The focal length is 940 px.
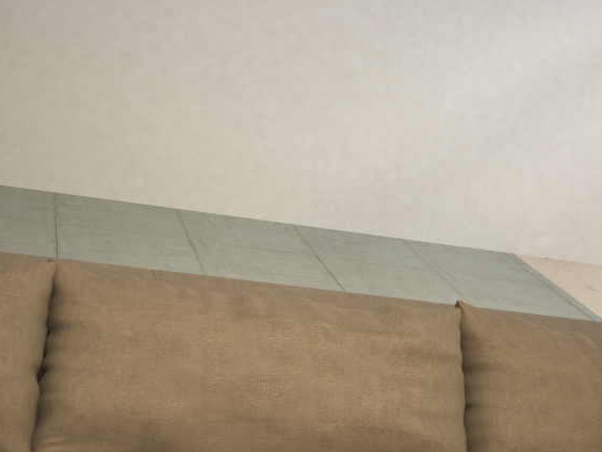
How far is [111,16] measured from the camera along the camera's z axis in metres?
4.16

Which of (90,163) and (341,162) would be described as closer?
(90,163)

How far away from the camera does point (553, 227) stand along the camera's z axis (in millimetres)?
5110

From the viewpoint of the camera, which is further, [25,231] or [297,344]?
[25,231]

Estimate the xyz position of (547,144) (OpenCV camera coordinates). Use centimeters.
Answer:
(127, -43, 495)

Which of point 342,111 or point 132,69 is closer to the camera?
point 132,69

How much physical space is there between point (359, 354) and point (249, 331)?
0.20m

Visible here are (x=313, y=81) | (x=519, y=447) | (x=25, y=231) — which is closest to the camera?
(x=519, y=447)

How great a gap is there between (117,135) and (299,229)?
3.28ft

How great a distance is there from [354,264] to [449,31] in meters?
1.27

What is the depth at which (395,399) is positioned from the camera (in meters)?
1.71

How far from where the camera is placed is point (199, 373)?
5.29 ft

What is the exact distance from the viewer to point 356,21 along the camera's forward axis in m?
4.47

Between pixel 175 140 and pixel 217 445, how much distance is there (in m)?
2.93

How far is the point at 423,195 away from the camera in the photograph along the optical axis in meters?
4.85

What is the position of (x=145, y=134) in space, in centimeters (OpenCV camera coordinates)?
(-73, -42, 438)

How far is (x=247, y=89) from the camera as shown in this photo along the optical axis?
4.43 meters

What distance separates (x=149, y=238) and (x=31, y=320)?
96.5 inches

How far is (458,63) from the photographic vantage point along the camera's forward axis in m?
4.68

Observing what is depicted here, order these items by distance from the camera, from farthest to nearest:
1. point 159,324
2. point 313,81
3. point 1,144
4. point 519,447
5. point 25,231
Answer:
point 313,81 > point 1,144 > point 25,231 > point 519,447 > point 159,324

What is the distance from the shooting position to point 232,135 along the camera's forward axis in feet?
14.7

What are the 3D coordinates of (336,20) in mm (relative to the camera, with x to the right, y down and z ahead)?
(171, -978, 4441)

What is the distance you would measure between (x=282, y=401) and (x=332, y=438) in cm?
11
